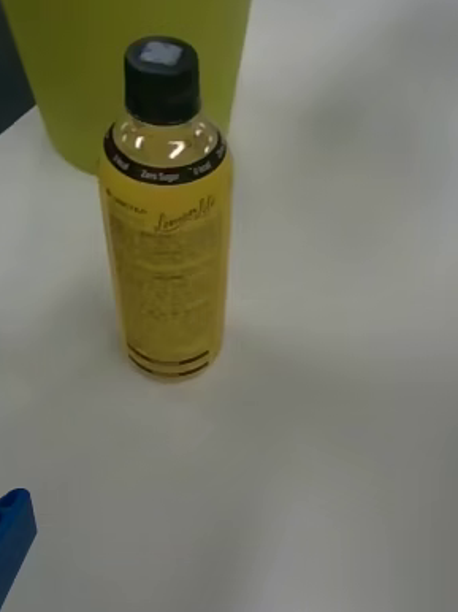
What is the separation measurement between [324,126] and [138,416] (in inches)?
13.02

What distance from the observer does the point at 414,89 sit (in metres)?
0.615

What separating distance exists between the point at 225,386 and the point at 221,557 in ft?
0.348

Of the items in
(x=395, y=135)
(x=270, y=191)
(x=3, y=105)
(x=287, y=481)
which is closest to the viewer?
(x=287, y=481)

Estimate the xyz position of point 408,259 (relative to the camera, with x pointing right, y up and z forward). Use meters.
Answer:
(0.137, 0.036, 0.470)

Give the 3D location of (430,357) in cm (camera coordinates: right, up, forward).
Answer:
(13.7, -3.5, 41.4)

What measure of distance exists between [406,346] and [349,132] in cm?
23.5

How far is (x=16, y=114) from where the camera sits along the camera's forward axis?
1649 mm

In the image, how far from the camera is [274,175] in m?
0.523

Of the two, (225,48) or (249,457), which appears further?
(225,48)

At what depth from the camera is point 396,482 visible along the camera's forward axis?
35.7 cm

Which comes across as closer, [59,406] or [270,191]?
[59,406]

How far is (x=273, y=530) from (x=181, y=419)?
86 millimetres

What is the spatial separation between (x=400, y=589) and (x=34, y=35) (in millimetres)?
409

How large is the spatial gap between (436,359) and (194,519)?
0.636 feet

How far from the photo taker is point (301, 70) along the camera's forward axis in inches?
24.50

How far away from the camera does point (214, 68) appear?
0.455 m

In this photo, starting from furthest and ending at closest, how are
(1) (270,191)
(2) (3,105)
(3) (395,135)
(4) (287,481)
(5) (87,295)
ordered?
(2) (3,105) > (3) (395,135) > (1) (270,191) > (5) (87,295) > (4) (287,481)

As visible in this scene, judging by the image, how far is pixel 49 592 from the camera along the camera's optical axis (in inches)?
12.37

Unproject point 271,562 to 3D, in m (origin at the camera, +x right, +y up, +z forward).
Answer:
(0.023, -0.137, 0.326)

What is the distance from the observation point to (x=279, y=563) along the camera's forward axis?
12.83 inches

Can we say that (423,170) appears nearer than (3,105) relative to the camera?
Yes

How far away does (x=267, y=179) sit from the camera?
1.700 feet
